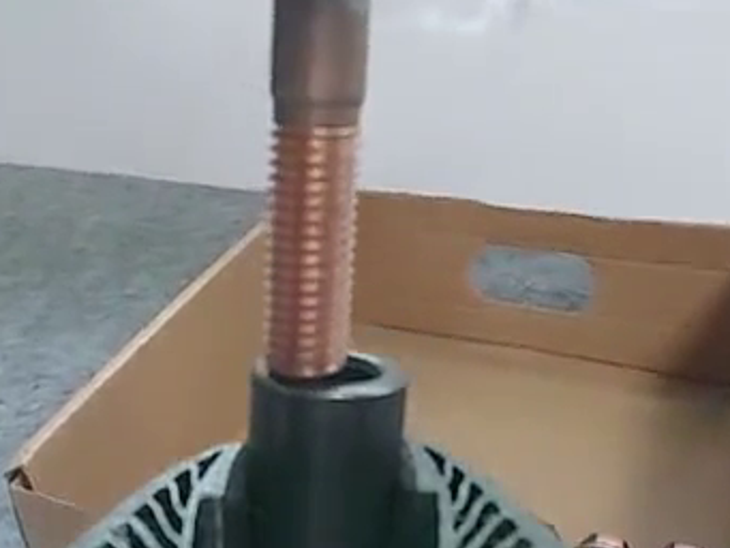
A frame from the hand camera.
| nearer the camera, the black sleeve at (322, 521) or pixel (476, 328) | the black sleeve at (322, 521) |
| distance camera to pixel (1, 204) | 63 centimeters |
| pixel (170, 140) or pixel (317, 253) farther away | pixel (170, 140) |
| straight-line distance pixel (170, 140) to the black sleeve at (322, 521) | 47 centimeters |
